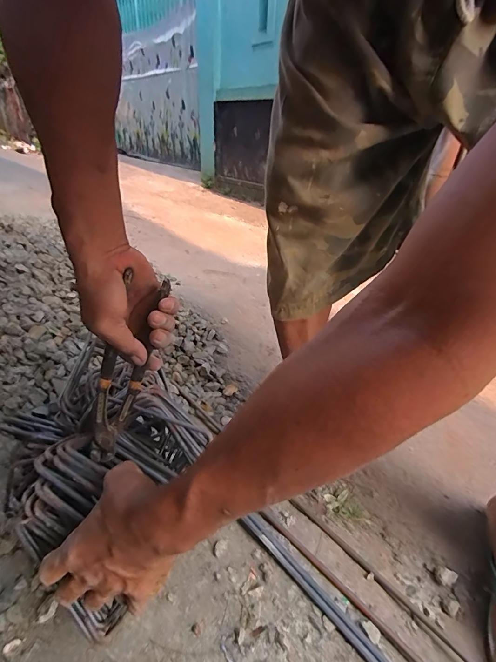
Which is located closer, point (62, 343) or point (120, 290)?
point (120, 290)

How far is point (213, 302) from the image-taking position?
106.5 cm

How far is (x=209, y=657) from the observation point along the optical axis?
39.7 cm

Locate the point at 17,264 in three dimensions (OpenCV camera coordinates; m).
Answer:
(-0.539, -0.156, 0.791)

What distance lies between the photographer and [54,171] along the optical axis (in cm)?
27.8

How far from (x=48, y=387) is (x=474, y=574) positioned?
780 mm

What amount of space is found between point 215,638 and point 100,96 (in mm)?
588

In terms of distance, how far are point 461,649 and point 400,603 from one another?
3.07 inches

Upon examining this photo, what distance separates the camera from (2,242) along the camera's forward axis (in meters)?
0.795

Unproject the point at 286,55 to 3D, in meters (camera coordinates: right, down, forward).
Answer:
(0.043, -0.309, 0.380)

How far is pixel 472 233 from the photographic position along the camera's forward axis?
0.139 m

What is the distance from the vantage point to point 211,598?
43.9 centimetres

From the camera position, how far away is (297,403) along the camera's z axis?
0.190 m

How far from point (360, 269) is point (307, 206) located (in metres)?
0.162

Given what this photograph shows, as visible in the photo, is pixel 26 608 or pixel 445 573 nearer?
pixel 26 608

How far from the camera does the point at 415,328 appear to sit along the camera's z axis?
15.8cm

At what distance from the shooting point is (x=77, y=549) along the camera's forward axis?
27.7 centimetres

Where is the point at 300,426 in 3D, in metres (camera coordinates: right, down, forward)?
(0.029, 0.052, 0.185)

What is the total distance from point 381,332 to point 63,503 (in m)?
0.332

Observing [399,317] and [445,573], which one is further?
[445,573]

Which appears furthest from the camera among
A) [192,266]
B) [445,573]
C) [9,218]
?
[9,218]

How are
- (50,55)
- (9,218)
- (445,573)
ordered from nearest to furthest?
(50,55) → (445,573) → (9,218)

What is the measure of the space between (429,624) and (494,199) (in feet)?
1.799
